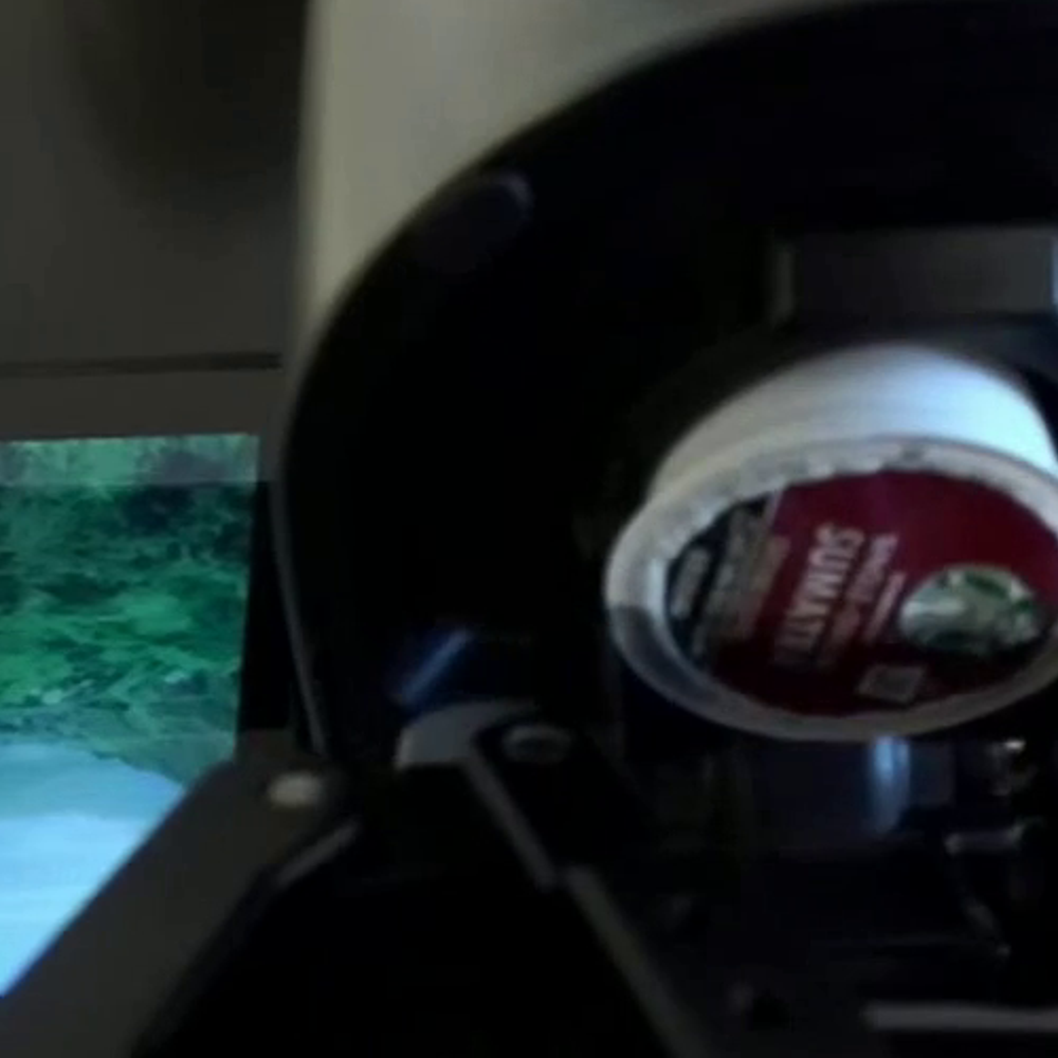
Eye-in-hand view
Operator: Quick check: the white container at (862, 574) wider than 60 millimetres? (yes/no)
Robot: No.
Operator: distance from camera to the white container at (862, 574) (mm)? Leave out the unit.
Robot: 148
